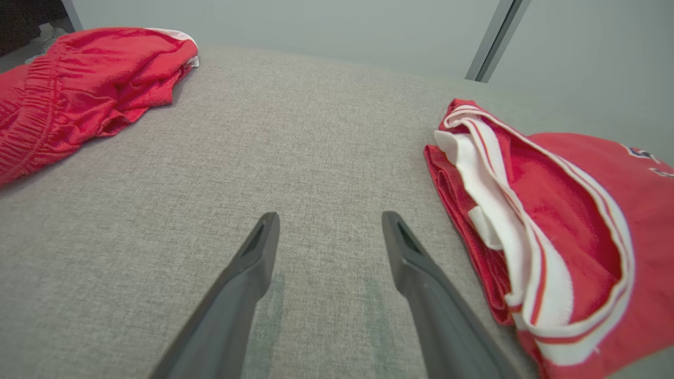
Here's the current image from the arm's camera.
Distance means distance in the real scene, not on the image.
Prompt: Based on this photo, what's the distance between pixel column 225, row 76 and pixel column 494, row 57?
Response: 653 mm

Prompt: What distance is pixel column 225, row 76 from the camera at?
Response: 274 mm

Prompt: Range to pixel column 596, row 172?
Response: 158 mm

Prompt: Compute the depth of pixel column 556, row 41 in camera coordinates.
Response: 574 mm

